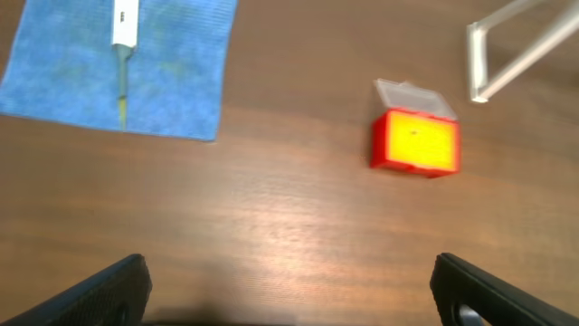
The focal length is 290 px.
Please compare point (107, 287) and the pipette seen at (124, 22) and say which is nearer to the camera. point (107, 287)
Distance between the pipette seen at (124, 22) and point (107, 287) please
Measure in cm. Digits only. 48
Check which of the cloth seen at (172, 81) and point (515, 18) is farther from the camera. point (515, 18)
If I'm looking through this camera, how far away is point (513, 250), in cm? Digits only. 51
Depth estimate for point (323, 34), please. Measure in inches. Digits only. 21
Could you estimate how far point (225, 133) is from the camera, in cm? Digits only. 45
